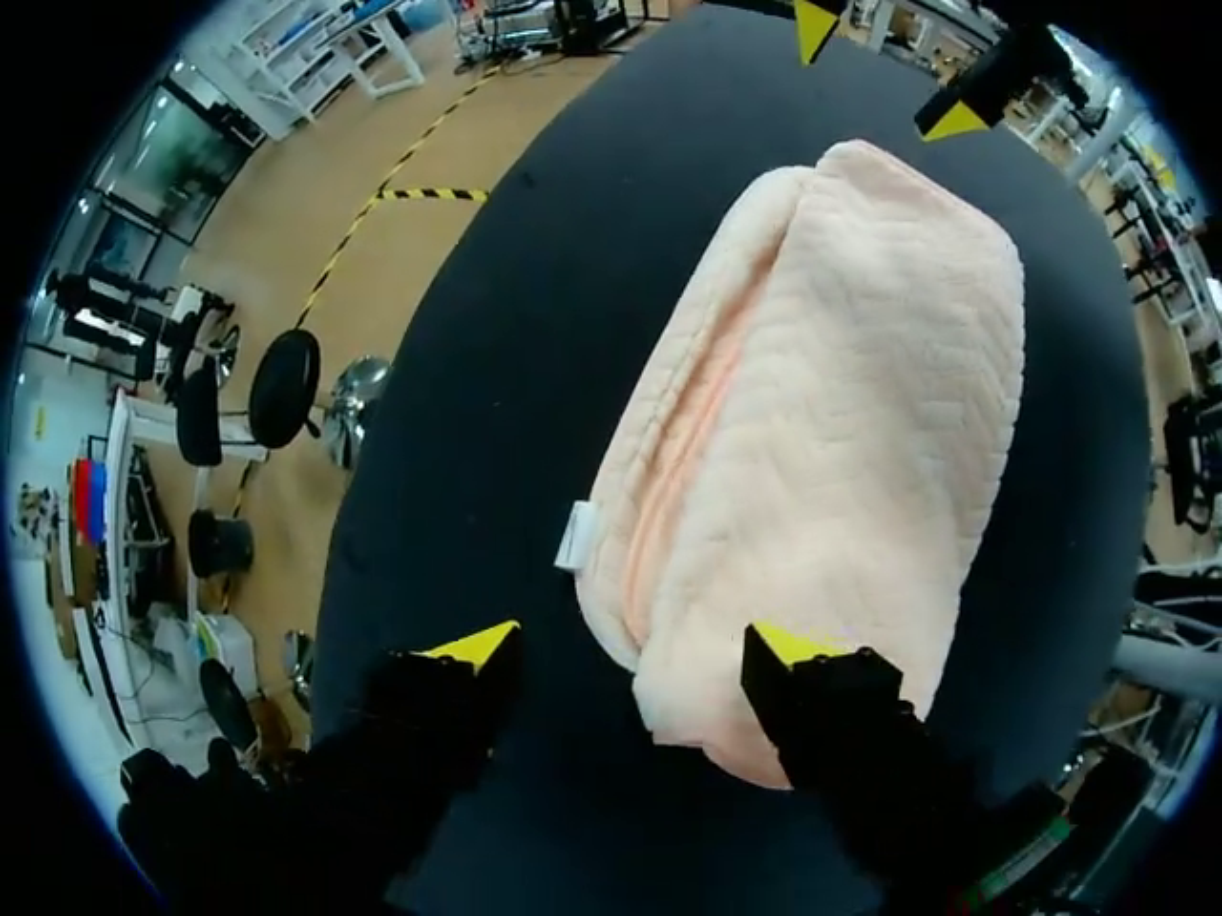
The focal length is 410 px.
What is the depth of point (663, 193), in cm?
19.8
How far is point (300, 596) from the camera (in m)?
0.920
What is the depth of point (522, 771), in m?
0.175
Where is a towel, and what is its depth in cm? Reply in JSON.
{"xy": [799, 476], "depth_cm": 16.0}
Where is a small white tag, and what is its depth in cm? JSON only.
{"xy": [579, 533], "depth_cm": 17.3}
